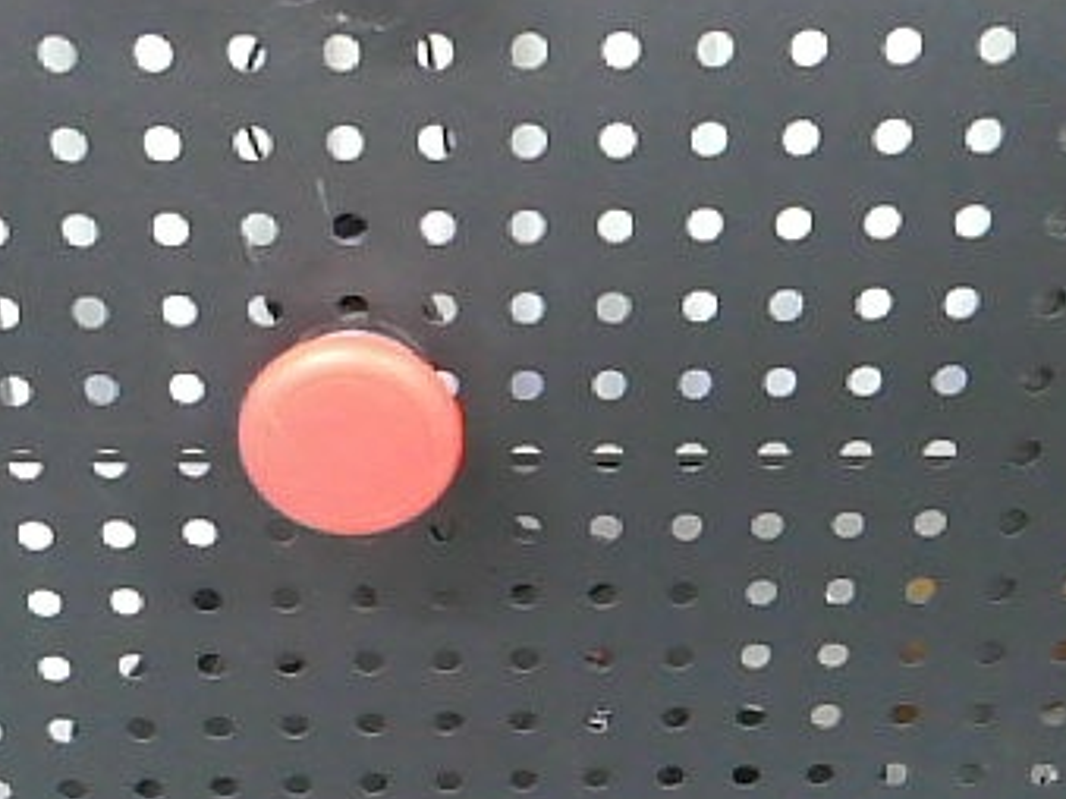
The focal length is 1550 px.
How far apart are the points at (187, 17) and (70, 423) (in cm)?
8.1
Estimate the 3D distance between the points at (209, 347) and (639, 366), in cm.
7.9
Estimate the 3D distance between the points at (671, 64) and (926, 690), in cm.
14.5
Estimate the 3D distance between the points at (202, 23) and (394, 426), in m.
0.075
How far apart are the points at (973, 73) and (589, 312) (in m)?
0.078
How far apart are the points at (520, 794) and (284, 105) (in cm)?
15.7
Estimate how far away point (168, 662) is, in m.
0.314
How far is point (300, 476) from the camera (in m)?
0.269
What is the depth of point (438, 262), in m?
0.278
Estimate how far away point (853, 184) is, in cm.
27.2
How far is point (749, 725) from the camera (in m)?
0.324
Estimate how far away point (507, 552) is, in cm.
30.4
